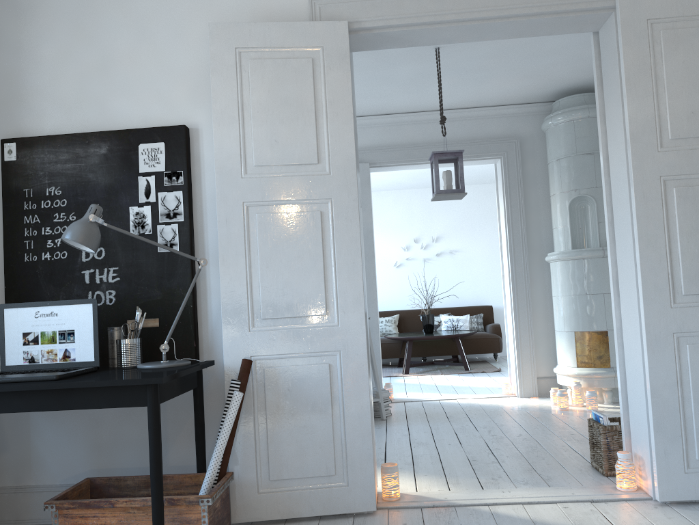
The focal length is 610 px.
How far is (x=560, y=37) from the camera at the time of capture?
4366 mm

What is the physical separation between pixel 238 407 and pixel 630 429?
1984mm

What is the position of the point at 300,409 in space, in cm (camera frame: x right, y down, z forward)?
(-23, 63, 280)

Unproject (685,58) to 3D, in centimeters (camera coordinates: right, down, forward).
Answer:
(155, -99, 280)

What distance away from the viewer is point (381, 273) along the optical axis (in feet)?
32.6

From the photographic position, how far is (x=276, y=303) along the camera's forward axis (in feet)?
9.25

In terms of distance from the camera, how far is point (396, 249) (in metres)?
9.94

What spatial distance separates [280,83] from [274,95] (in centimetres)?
7

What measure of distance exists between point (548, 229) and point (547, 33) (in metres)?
3.02

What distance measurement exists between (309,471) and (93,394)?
1045 millimetres

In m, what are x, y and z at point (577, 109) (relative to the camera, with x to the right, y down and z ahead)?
(2.01, -1.44, 5.33)

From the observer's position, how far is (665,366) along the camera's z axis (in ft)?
8.99

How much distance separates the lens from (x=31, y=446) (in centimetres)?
301

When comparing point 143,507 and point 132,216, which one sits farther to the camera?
point 132,216

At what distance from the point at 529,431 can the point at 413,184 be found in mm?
5888

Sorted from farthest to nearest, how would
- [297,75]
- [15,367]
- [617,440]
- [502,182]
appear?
[502,182] > [617,440] > [297,75] > [15,367]

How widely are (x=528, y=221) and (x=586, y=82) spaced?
1.35 m

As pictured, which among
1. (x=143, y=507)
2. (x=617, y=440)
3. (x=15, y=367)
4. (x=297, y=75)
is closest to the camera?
(x=143, y=507)

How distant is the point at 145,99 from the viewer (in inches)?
120

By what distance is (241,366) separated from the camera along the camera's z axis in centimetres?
272

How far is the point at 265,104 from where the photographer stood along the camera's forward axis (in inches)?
113

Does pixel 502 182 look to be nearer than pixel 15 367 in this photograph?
No
